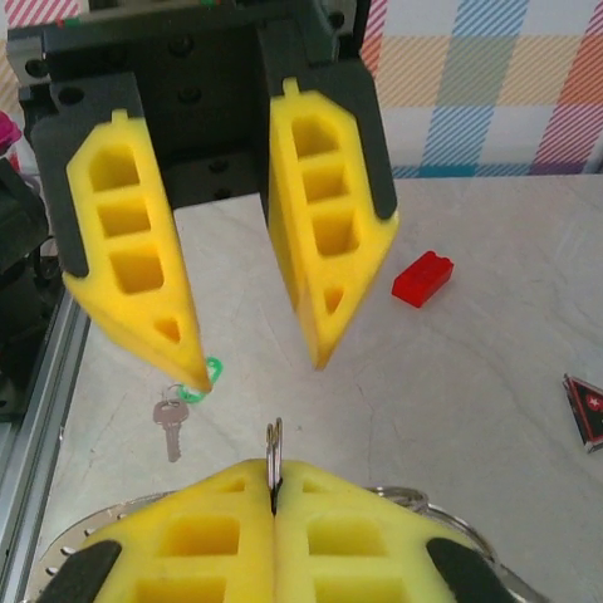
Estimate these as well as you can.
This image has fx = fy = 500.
Input: After turning this image 90 degrees to the left, is the key seen at (168, 426) in the bottom or top half?
Output: bottom
Input: If the image is rotated 180 degrees, which side of the red brick seen at (422, 279) does the key seen at (168, 426) end up on: right or left?
Output: right
Input: Hit the red brick seen at (422, 279) from its left side, as seen in the image: would it move toward the picture's middle?
Output: no
